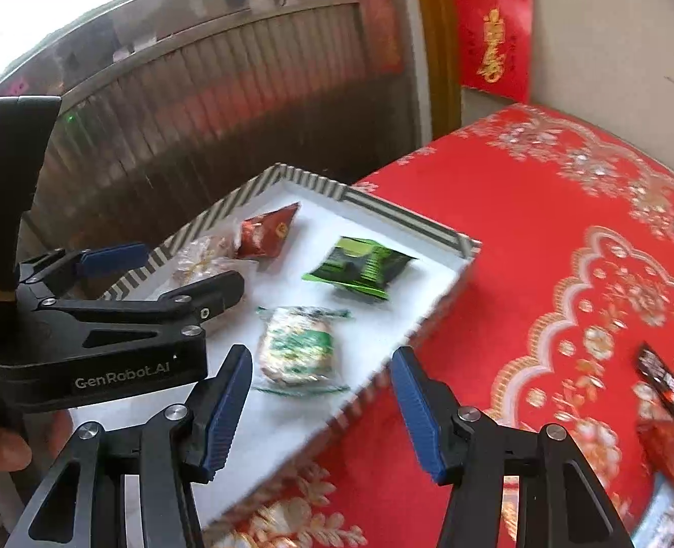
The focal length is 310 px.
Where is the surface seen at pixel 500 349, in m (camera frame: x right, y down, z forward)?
(0.107, 0.048, 0.180)

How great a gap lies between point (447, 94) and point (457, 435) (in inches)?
27.04

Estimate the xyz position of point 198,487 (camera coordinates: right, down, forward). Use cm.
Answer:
(-8.3, 13.1, 14.6)

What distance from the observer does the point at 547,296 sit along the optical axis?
7.74 inches

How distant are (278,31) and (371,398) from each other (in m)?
0.467

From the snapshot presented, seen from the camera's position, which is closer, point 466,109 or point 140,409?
point 140,409

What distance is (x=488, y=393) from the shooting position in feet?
0.536

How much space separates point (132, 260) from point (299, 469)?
0.173m

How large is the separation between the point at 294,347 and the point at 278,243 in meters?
0.104

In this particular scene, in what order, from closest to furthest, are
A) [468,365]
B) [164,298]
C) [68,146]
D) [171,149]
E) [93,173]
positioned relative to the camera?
[164,298], [468,365], [68,146], [93,173], [171,149]

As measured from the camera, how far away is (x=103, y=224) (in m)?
0.335

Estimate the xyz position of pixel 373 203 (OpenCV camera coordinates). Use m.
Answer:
(0.029, -0.056, 0.246)

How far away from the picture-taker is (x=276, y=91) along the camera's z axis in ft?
1.328

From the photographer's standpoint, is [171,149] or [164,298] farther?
[171,149]

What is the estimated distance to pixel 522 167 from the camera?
0.306m

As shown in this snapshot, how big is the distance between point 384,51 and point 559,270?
1.641 feet

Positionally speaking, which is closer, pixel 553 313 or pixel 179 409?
pixel 179 409

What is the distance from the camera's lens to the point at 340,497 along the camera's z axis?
139mm

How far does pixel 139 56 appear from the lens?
0.249 m

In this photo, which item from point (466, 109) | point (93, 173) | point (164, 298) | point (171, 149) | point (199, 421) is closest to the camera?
point (199, 421)

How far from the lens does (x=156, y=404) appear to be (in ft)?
0.617

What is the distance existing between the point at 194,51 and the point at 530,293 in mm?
450

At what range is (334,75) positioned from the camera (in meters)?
0.448
